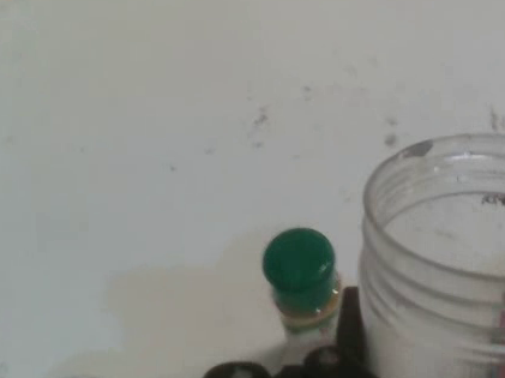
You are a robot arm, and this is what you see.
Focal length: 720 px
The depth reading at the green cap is 0.350 meters.
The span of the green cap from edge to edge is 0.034 meters.
